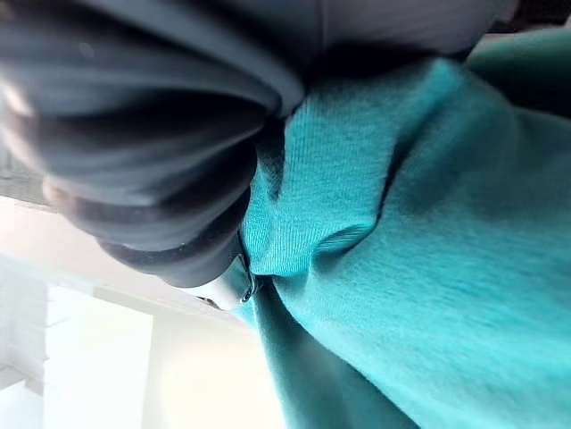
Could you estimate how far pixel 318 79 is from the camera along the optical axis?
0.062 m

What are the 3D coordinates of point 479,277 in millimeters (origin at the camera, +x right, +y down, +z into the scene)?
(47, 12, 63)

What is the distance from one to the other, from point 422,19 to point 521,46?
0.176 ft

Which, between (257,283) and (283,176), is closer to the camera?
(283,176)

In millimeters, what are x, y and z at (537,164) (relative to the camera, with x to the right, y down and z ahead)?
(60, -15, 62)

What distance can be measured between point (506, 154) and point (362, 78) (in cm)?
3.8

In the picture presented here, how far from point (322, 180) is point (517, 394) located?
7.6 cm

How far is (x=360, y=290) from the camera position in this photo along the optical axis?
0.075 m

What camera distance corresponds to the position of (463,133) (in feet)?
0.217

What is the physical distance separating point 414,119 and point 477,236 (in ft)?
0.103

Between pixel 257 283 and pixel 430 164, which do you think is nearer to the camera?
pixel 430 164

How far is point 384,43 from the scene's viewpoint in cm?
6.1

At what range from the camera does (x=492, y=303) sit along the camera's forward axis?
6.4cm

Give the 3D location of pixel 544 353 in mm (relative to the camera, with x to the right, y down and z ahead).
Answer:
(65, 31, 66)

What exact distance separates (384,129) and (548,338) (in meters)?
0.063

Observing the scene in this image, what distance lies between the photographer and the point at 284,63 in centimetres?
5.8

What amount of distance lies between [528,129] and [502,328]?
0.049 metres

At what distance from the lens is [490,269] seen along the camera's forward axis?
0.062 m

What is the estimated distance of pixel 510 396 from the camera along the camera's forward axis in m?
0.070

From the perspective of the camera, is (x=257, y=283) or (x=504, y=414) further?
(x=257, y=283)

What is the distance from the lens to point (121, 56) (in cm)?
4.6
